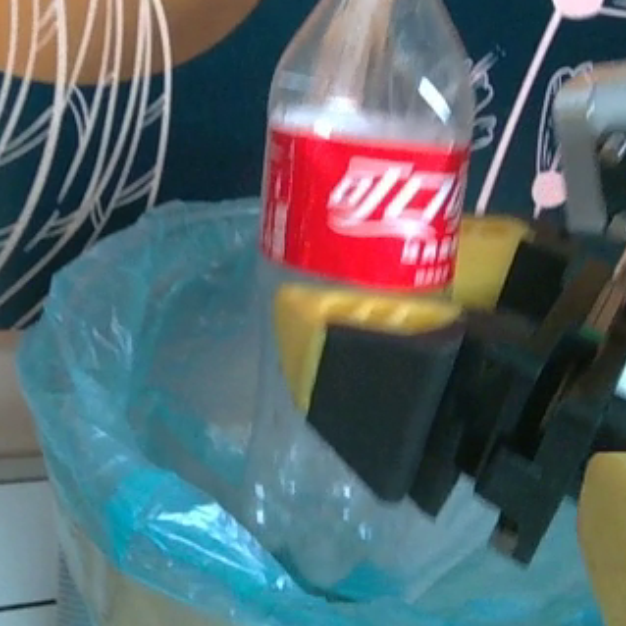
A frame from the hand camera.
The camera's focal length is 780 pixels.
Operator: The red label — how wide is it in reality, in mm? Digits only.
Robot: 43
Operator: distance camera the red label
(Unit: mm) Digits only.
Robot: 234
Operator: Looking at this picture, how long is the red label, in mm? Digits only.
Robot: 61
